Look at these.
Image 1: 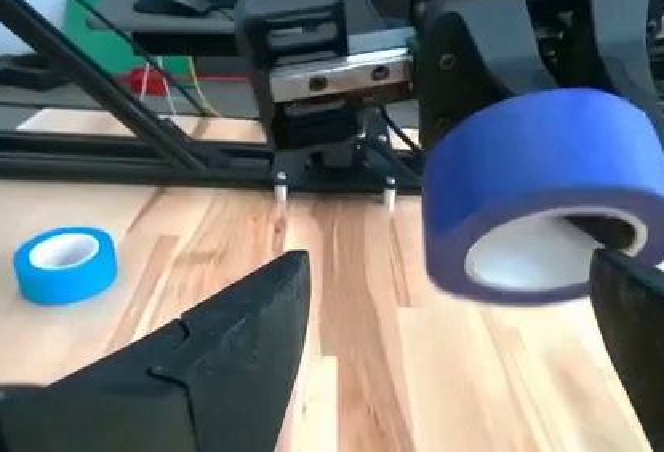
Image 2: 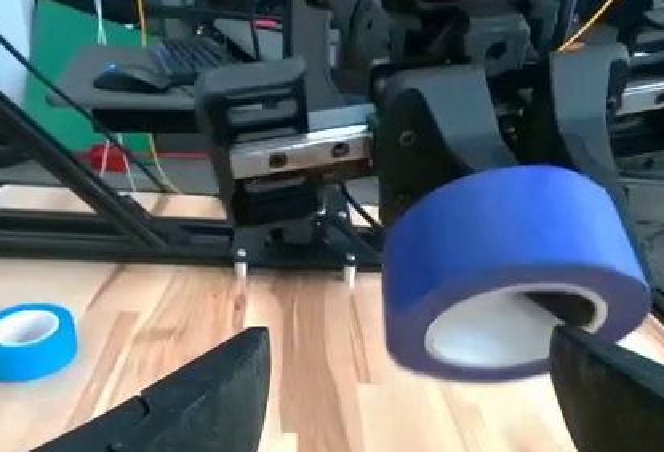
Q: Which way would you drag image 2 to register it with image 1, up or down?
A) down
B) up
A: B
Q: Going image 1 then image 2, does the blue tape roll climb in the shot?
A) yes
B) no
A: B
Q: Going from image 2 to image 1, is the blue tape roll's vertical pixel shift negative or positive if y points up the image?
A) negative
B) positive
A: B
